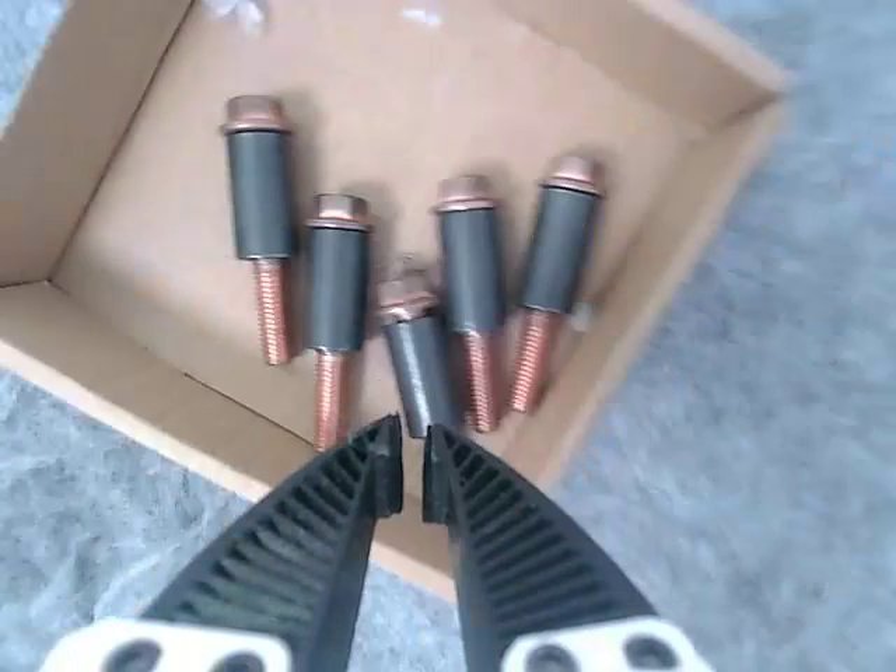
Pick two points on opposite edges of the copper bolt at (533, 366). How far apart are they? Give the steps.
Physical size ~ 3.2 cm
Endpoints: (526, 411), (543, 311)
Size in the image = sqrt((543 - 526)**2 + (411 - 311)**2) = 101 px
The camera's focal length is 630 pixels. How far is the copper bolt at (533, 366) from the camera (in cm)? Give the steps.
Distance = focal length * physical size / size in the image = 630 * 3.2 / 101 = 20.0 cm
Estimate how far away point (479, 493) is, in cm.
10.7
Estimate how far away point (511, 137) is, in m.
0.201
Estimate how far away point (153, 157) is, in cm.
20.2
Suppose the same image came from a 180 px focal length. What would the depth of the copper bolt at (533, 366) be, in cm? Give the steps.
Distance = focal length * physical size / size in the image = 180 * 3.2 / 101 = 5.7 cm
